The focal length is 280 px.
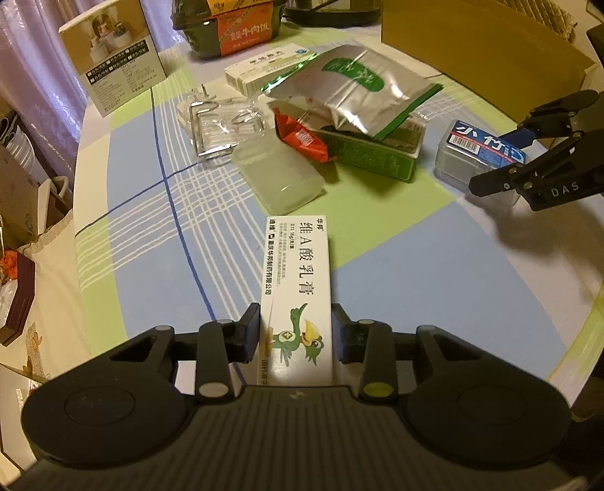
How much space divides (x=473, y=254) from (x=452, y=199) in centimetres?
5.5

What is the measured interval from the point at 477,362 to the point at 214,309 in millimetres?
170

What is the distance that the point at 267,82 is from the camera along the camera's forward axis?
0.317 m

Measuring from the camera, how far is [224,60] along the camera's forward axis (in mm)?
396

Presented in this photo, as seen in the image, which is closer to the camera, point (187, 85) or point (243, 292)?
point (243, 292)

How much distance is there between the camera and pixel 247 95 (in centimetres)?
31.8

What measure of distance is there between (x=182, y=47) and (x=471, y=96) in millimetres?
565

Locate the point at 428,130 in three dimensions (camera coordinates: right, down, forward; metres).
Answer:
(0.142, -0.119, 0.266)

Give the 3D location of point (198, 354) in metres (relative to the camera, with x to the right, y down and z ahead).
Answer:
(-0.030, 0.034, 0.077)

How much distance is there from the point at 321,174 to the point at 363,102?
84 mm

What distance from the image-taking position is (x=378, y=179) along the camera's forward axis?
0.236m

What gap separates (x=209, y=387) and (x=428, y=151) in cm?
27.2

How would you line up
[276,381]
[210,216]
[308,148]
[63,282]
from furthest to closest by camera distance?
[63,282], [210,216], [308,148], [276,381]

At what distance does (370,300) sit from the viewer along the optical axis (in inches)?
7.25

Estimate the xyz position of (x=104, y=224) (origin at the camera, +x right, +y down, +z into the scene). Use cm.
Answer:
(-20.0, -1.7, 24.4)

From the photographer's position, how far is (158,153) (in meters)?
0.287

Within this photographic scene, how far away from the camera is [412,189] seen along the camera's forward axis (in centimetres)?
22.7

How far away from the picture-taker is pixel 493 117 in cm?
27.7

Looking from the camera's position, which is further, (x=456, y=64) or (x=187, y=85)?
(x=187, y=85)

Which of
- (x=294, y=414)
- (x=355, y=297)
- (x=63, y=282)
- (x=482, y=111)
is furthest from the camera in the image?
(x=63, y=282)

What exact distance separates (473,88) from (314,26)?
33.9 cm

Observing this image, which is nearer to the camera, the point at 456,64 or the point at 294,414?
the point at 294,414

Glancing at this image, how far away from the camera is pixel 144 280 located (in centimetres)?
20.9
